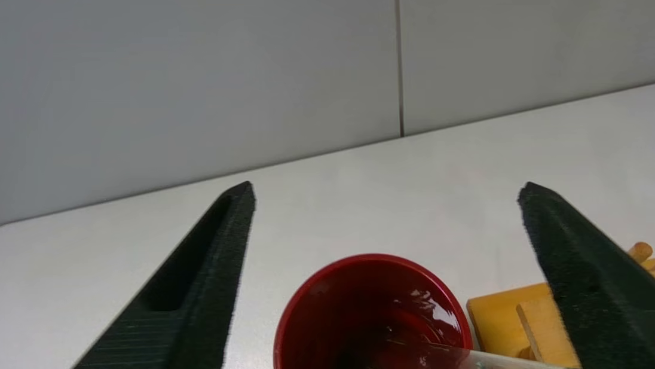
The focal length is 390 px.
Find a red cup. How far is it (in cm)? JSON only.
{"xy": [373, 297], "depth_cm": 20.5}
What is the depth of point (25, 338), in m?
0.278
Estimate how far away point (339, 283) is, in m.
0.186
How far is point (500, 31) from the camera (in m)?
0.271
